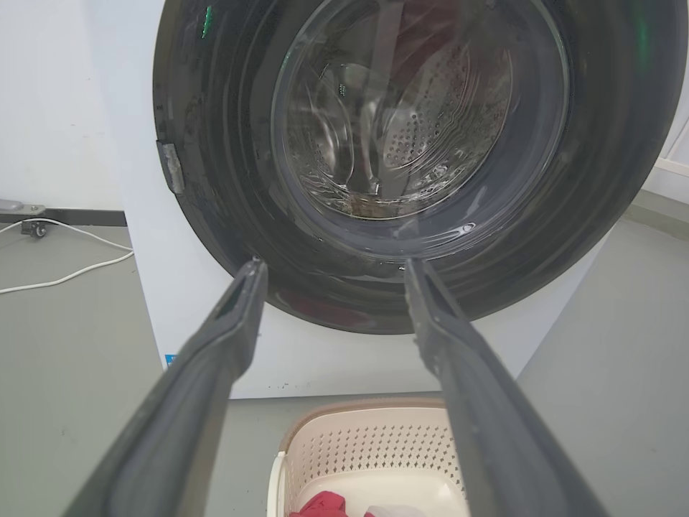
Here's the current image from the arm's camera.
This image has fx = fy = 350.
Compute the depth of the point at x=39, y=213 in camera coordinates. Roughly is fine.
It's roughly 96 cm from the lens.
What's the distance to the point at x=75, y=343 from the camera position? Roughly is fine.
That's 69 cm.
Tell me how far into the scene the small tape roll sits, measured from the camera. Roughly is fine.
The camera can't see the small tape roll from here.
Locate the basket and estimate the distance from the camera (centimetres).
x=360, y=442, 51 cm
